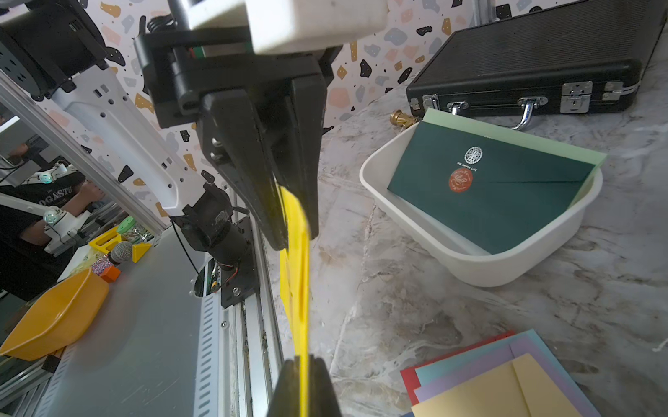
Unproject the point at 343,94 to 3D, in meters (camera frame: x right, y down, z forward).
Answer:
(0.020, -0.283, 0.763)

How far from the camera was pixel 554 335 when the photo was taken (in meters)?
0.264

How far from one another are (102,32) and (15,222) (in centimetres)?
107.2

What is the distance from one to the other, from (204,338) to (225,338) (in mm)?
44

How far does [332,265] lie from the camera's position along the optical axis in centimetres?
41.6

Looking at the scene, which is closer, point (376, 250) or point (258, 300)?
point (376, 250)

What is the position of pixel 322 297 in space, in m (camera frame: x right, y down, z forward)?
(-0.017, 0.114, 0.385)

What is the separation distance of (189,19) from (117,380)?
54.7 centimetres

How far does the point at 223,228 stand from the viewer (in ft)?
1.513

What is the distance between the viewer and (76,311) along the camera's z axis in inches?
21.35

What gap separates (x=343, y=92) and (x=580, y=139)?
510 mm

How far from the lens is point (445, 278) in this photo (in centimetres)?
33.6

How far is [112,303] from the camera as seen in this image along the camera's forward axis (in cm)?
60.1

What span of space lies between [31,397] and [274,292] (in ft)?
1.839

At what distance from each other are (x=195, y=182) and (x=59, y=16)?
0.226m

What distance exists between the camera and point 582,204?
262mm

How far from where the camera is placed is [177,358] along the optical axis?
0.411 metres

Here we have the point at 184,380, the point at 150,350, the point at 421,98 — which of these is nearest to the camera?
the point at 184,380

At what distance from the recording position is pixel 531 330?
0.270m

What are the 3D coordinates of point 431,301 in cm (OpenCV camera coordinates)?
(10.5, 9.7, 32.4)

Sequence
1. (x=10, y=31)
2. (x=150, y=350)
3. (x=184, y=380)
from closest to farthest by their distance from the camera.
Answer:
(x=10, y=31)
(x=184, y=380)
(x=150, y=350)

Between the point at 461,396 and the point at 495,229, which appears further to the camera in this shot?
the point at 495,229

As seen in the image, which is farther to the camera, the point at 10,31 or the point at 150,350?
the point at 150,350
